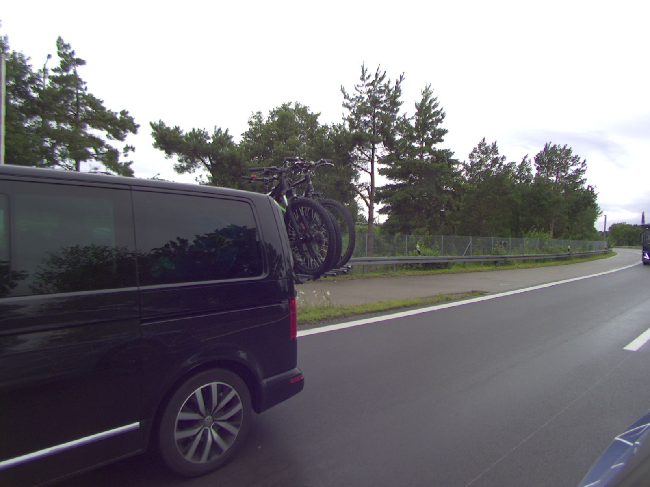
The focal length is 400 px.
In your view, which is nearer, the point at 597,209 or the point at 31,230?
the point at 31,230

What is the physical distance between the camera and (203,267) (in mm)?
2544

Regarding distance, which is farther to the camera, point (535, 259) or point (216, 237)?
point (535, 259)

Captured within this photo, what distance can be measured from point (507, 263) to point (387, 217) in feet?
26.2

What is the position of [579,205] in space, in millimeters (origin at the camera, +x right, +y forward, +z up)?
(35596, 58487, 5154)

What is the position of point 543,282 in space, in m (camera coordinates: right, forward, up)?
(8.21, 15.62, -1.42)

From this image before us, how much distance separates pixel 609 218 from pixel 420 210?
57.8 meters

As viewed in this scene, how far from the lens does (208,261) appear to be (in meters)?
2.61

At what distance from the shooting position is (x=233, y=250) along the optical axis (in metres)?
2.72

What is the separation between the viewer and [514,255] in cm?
2629

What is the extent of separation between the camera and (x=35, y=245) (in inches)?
76.2

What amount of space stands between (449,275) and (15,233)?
1763 centimetres

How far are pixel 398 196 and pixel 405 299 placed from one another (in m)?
16.6

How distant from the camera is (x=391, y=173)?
27.4 meters

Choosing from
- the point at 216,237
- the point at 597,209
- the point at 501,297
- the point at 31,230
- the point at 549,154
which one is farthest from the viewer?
the point at 597,209

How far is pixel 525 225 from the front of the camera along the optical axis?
43.3 m

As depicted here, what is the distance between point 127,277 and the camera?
7.28ft

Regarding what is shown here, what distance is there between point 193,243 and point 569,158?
176ft

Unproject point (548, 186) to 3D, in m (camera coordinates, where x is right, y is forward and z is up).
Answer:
(21.90, 40.83, 5.39)

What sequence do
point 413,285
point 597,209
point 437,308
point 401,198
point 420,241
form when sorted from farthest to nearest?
point 597,209 → point 401,198 → point 420,241 → point 413,285 → point 437,308

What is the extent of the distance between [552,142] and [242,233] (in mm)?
52194

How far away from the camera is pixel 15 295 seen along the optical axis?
1844mm

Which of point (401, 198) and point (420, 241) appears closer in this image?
point (420, 241)
